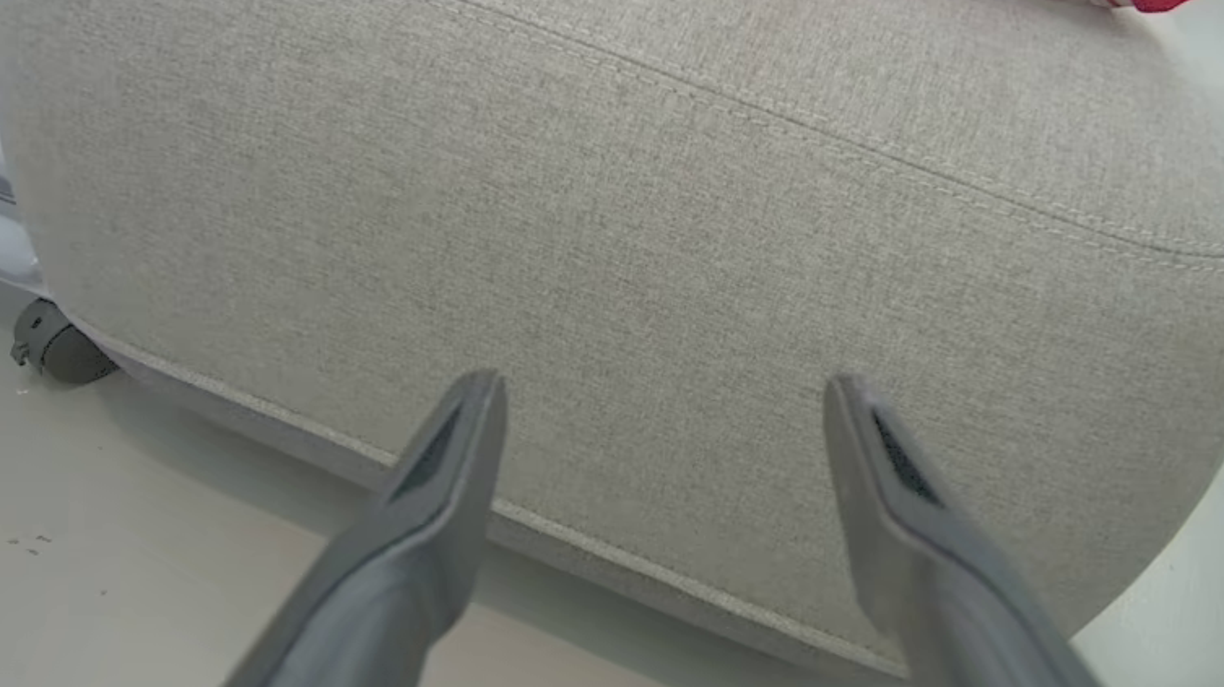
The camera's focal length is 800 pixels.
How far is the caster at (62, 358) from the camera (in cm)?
46.3
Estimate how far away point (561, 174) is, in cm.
26.4
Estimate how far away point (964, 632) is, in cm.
6.8
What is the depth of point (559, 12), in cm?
26.6
